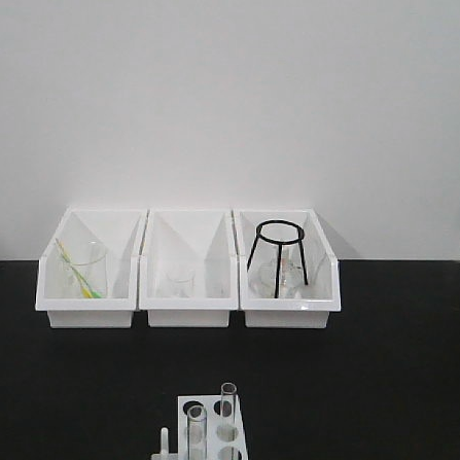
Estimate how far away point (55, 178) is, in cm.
94.0
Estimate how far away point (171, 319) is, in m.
0.812
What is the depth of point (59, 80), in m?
0.870
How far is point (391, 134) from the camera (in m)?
0.917
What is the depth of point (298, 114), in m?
0.891
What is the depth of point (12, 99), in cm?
88.9
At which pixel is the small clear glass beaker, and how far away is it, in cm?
(181, 278), 93.2 cm
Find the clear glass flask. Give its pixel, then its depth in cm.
(290, 267), 87.7 cm
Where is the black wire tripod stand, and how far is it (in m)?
(296, 241), 0.972 m
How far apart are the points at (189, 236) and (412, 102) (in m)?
0.467
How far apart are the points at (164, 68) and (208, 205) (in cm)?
26.6
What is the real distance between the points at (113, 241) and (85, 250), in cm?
5.6
